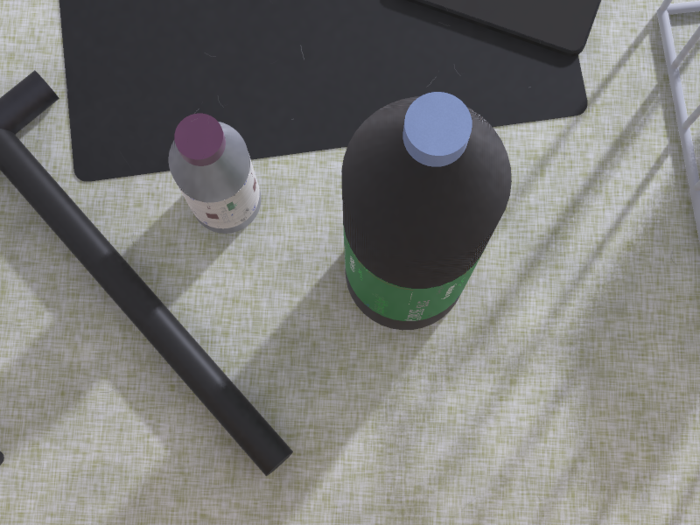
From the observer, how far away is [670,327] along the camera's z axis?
0.76 meters

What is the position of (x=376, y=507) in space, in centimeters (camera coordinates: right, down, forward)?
(1.9, 17.1, 73.2)

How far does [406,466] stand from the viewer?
29.06 inches

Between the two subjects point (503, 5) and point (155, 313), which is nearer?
point (155, 313)

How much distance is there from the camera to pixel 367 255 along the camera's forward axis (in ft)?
1.89

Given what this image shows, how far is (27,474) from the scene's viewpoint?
73.8cm

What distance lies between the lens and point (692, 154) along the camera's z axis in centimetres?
77.8

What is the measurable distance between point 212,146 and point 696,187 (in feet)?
1.18

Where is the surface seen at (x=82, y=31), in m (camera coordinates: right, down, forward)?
(-0.206, -0.179, 0.810)

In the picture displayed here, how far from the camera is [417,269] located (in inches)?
21.88

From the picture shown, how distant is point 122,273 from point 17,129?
141mm

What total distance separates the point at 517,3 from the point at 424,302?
282mm

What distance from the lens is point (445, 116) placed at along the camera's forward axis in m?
0.47

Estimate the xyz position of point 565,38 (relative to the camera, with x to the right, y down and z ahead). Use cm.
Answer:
(16.4, -17.1, 79.8)

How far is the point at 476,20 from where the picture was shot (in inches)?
31.61

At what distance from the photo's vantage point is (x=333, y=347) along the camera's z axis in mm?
757

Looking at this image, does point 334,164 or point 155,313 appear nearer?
point 155,313

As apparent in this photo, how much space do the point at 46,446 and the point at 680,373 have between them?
0.45 metres

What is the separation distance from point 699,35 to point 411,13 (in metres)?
0.21

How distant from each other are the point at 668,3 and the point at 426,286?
1.124 ft
